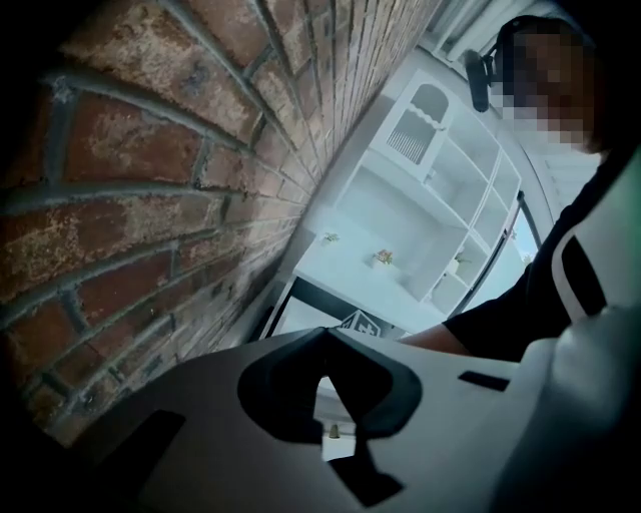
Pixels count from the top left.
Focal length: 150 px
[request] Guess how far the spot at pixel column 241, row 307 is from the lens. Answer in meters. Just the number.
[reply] 0.557
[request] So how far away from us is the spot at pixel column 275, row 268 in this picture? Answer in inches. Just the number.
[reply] 35.9
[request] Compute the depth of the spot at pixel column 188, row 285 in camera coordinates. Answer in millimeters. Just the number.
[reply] 179
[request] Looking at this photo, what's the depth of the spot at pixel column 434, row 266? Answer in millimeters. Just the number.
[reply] 795
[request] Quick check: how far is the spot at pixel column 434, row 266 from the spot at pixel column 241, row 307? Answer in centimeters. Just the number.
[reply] 104.3
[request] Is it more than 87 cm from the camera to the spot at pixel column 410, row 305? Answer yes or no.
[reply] no
